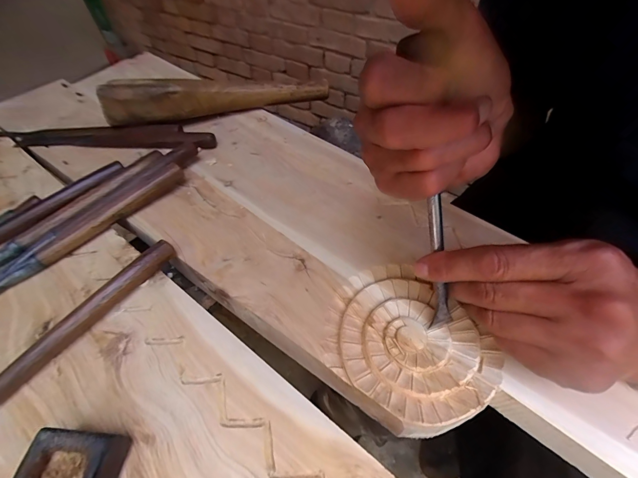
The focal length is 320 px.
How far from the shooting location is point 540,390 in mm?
209

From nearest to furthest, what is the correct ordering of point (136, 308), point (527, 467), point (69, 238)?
point (136, 308) → point (69, 238) → point (527, 467)

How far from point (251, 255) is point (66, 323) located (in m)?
0.144

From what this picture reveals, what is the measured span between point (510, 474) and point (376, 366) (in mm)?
280

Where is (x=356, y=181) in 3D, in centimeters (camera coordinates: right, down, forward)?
(4.0, -6.1, 34.1)

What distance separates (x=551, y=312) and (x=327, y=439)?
14.9 centimetres

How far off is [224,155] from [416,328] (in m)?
0.283

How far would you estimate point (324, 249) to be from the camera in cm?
28.9

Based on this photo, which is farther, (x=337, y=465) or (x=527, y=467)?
(x=527, y=467)

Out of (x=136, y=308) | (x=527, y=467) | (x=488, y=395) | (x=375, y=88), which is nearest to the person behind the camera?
(x=375, y=88)

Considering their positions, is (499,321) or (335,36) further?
(335,36)

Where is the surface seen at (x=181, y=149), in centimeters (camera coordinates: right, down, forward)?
(-15.0, -9.8, 35.2)

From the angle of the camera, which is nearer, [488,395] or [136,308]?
[488,395]

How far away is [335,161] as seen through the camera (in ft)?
1.192

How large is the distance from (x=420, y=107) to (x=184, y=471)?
245mm

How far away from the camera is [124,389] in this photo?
0.224 metres

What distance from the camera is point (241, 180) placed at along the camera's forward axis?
0.351 meters

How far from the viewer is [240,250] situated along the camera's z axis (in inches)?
11.51

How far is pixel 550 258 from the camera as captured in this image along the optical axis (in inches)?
6.80

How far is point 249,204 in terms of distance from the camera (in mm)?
327

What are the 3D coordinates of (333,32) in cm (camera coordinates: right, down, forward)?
(5.0, -68.6, 107.2)

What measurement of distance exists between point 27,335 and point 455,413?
0.322 meters

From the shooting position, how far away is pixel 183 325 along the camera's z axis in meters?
0.249
